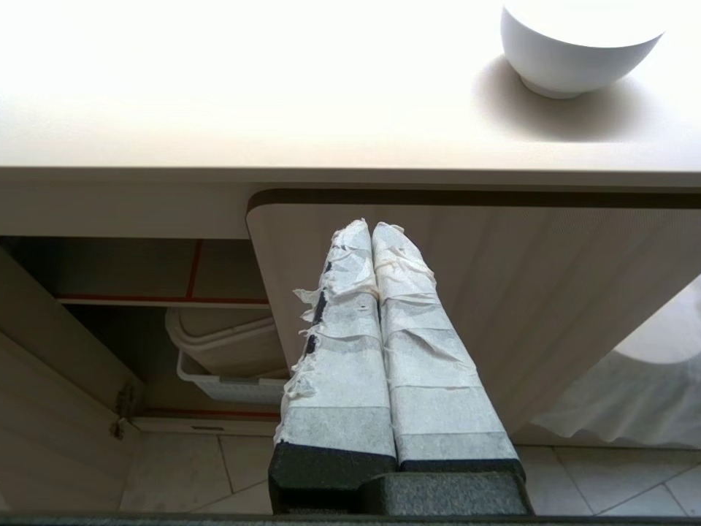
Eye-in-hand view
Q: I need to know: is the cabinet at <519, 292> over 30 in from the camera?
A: no
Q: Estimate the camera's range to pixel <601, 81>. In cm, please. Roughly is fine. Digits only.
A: 34
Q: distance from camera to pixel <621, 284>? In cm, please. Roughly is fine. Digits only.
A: 46
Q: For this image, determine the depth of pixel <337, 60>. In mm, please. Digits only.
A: 410
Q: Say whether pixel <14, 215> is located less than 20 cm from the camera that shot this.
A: no
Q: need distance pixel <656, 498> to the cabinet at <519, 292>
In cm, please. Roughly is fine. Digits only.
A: 90
